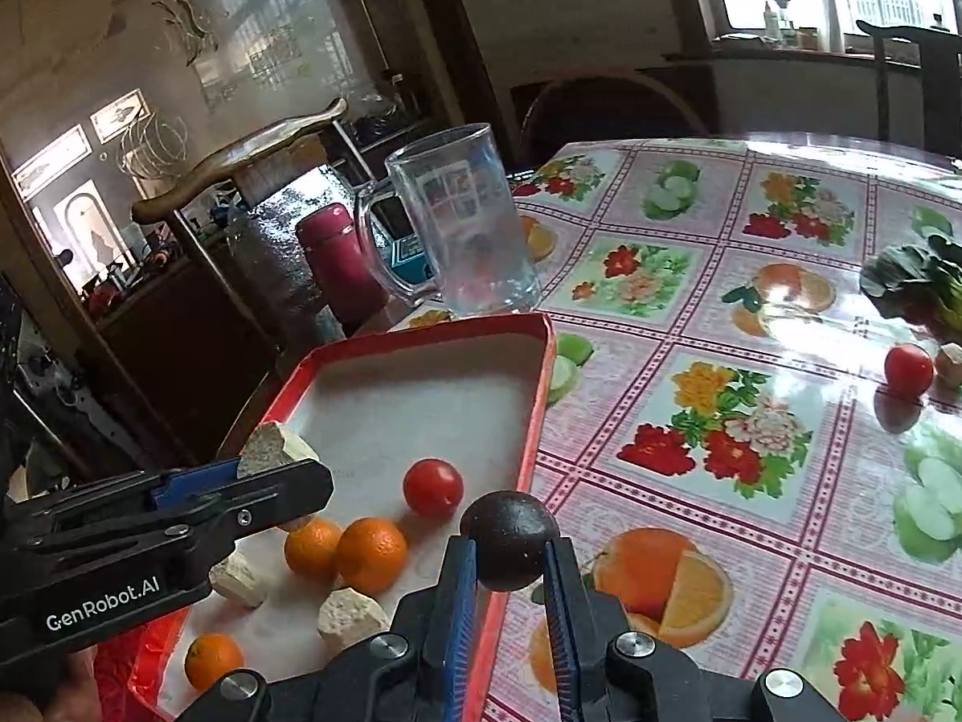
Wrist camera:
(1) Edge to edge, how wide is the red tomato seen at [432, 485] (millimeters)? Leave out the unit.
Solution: 31
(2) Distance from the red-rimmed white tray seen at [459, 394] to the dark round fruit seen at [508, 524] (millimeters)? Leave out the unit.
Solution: 212
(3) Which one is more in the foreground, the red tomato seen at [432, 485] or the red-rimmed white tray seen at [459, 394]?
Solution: red tomato
